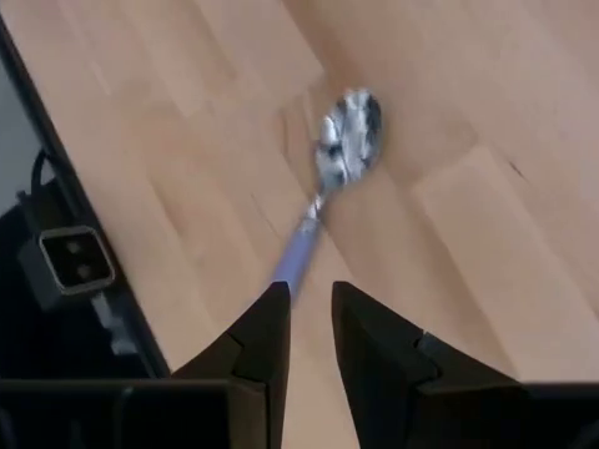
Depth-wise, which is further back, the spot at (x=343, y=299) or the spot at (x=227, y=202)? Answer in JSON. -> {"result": "spot at (x=227, y=202)"}
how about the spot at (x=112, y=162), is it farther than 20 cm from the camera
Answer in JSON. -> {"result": true}
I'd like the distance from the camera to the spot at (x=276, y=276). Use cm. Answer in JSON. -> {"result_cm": 24.3}
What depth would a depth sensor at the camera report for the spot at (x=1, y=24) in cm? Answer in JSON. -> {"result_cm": 31.7}
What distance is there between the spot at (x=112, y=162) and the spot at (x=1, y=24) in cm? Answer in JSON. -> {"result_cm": 16.6}
